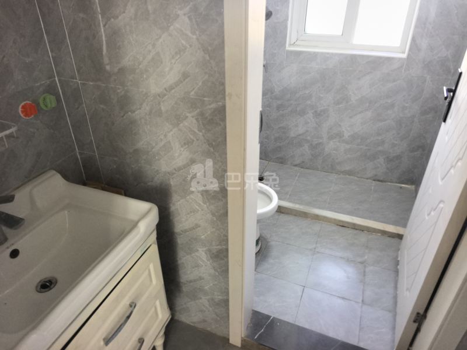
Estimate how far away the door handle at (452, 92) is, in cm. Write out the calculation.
Edges: (460, 68), (442, 121)
True size ~ 25.3 cm
Apparent size = sqrt((460 - 442)**2 + (121 - 68)**2) = 56 px
Focal length ~ 320 px
Distance from the camera = focal length * true size / apparent size = 320 * 25.3 / 56 = 144.6 cm
